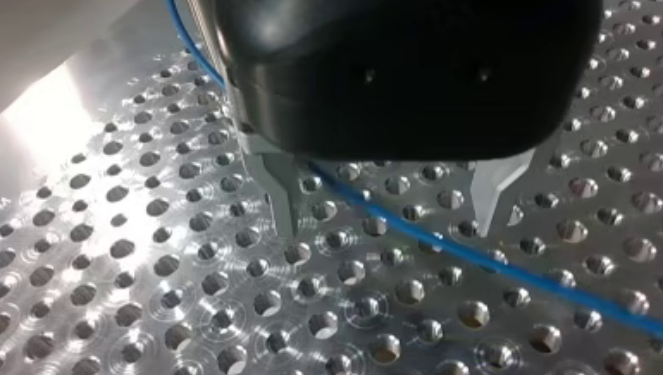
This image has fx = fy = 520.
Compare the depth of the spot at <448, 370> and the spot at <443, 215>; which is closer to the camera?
The spot at <448, 370>.
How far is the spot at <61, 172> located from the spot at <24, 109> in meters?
0.057 meters.
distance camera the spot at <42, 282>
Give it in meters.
0.184 meters.
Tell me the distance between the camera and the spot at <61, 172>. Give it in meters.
0.220 meters.
